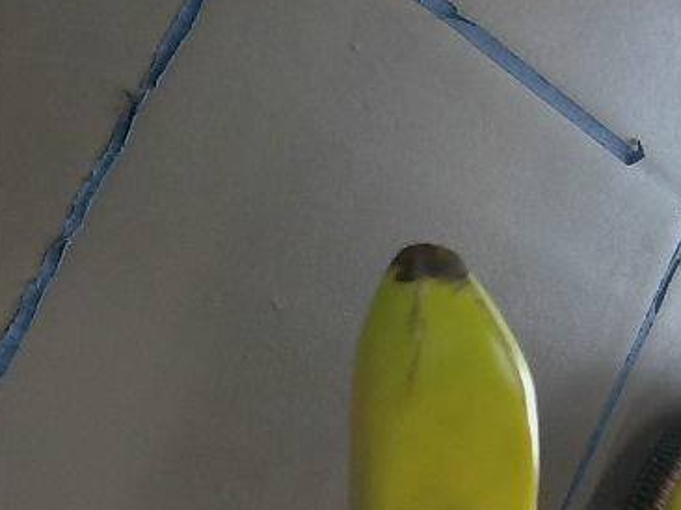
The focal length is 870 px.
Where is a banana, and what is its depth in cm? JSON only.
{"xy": [443, 401], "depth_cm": 13.6}
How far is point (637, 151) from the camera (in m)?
0.541
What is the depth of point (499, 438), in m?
0.135
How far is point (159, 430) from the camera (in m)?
0.382
